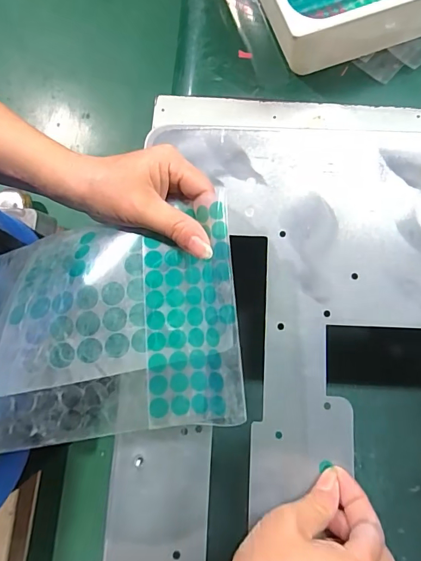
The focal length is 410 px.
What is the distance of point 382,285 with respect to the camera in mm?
303

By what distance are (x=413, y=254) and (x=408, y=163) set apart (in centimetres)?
7.2

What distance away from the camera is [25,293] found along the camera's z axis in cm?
29.5

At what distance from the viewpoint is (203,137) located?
0.318 m

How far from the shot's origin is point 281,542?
0.255 m

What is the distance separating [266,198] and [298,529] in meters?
0.208

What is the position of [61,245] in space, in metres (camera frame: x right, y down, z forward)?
(-0.104, -0.029, 0.302)

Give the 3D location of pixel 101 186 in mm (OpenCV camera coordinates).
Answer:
(-70, -63, 264)

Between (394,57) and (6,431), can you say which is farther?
(394,57)

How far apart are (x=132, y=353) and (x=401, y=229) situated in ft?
0.698

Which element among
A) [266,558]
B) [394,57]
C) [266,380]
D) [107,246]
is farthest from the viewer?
[394,57]

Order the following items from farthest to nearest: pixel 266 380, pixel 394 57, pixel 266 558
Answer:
pixel 394 57 > pixel 266 380 > pixel 266 558

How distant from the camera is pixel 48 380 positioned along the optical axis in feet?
0.889

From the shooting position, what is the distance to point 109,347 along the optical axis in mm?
274

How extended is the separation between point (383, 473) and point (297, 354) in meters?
0.210

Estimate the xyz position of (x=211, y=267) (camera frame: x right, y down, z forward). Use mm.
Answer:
(2, -11, 269)

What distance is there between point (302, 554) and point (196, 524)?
89 millimetres

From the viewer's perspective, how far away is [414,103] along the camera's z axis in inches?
16.51

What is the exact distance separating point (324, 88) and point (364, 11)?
0.123 meters

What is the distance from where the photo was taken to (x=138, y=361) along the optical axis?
0.277 m

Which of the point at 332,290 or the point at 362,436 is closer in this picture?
the point at 332,290

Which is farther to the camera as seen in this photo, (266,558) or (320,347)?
(320,347)

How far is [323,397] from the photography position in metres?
0.307
